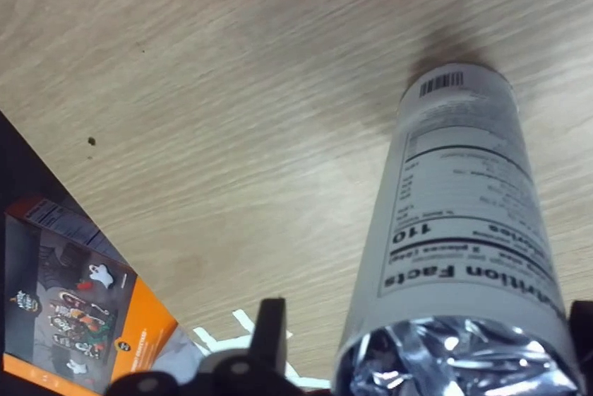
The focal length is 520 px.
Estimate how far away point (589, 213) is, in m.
0.31
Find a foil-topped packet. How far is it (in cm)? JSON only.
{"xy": [445, 373], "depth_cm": 13.4}
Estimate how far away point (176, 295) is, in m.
0.41
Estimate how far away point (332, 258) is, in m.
0.36
